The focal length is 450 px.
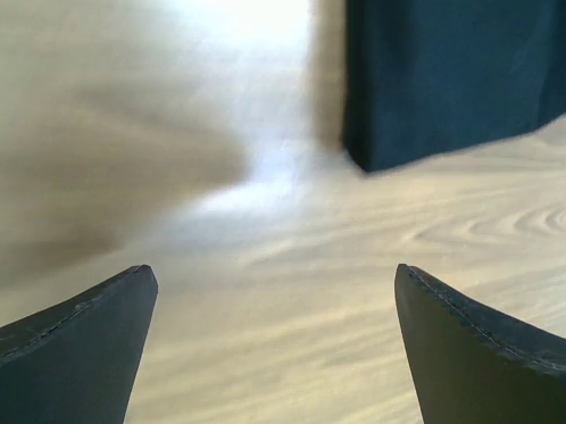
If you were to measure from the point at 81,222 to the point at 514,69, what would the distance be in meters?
0.207

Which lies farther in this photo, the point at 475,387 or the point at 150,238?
the point at 150,238

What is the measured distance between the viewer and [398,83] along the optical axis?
0.188 m

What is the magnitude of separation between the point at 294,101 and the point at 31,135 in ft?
0.304

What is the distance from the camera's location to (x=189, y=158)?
16.4cm

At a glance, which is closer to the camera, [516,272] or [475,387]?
[475,387]

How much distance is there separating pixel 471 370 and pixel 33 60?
0.462ft

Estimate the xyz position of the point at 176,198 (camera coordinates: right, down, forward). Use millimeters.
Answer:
(-40, -5, 168)

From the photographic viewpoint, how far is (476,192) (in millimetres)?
253

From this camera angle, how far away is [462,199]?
24.8 centimetres

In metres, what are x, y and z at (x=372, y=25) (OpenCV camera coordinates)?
(0.035, -0.073, 0.174)

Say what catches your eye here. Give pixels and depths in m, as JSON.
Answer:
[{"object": "black shirt", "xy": [471, 49], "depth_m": 0.199}]

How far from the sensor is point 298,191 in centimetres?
19.3

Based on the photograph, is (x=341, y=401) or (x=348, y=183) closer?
(x=348, y=183)

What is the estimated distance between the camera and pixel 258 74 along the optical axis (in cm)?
16.5

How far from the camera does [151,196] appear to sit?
162 millimetres

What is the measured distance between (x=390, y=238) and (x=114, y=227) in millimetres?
137

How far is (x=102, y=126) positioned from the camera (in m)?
0.146
